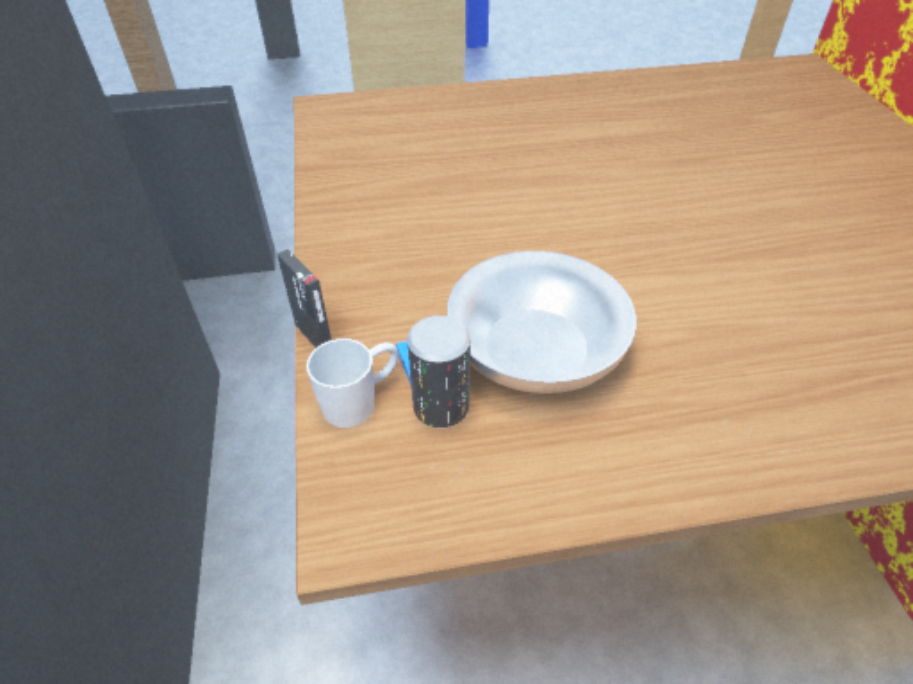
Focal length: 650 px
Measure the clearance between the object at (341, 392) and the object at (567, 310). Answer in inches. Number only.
2.6

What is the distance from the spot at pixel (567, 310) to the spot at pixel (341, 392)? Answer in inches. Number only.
13.0

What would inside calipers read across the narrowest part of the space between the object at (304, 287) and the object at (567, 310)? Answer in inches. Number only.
5.7

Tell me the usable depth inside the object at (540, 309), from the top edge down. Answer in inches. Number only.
2.4

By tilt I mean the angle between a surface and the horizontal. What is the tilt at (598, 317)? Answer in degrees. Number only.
38

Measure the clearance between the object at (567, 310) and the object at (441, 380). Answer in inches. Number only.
0.3

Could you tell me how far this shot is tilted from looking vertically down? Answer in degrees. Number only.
43

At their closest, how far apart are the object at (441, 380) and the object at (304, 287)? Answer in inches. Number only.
5.1

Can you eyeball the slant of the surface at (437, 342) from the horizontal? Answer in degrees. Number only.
0

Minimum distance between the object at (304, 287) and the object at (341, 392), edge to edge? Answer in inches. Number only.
2.0

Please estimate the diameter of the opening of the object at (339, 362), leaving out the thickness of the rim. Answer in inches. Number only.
2.6

